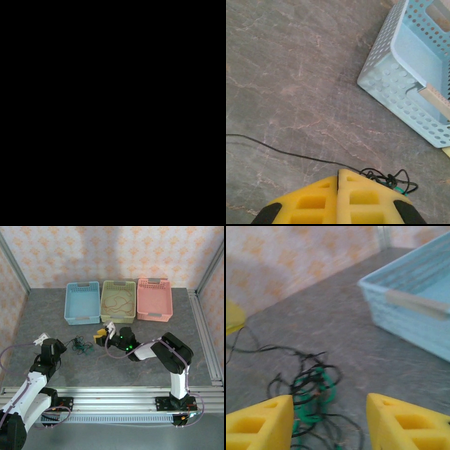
Question: Before grasping the blue basket located at (x=425, y=312), should you move the gripper right? Yes or no?
Answer: yes

Question: How much reach is still needed along the approach axis to get level with the blue basket located at (x=425, y=312)? Answer in cm.
Answer: 11.6

